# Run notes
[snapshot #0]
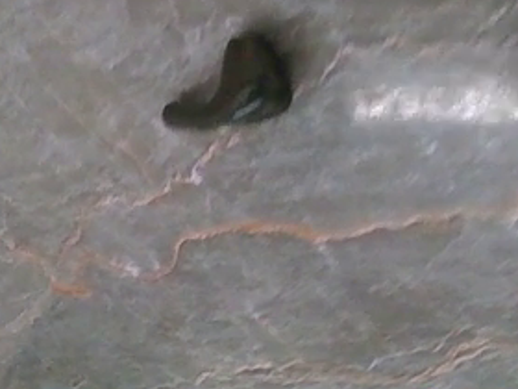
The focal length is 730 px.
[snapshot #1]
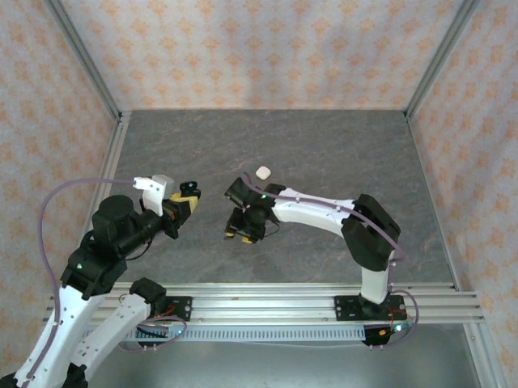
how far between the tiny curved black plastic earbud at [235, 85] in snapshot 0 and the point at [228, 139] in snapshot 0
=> 2.0 centimeters.
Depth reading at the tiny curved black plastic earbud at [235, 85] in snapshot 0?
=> 13.2 centimeters.
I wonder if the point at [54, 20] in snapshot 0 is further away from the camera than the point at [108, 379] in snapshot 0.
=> No.
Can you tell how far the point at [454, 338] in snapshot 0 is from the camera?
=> 15.4 centimeters.
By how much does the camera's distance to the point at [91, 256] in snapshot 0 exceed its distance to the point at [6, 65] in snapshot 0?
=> 2.6 centimeters.
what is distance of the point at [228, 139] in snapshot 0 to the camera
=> 15.0 centimeters.
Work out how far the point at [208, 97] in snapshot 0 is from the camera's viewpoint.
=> 14.6 centimeters.
